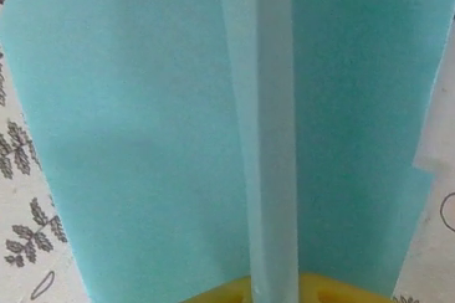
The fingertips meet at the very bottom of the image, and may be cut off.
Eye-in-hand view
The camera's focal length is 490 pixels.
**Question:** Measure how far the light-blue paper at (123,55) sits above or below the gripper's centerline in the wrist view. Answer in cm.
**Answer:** A correction of 3.9 cm up.

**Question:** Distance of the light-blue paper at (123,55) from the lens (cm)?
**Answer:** Roughly 10.6 cm.

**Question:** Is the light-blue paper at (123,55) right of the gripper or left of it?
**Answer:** Hmm, left.

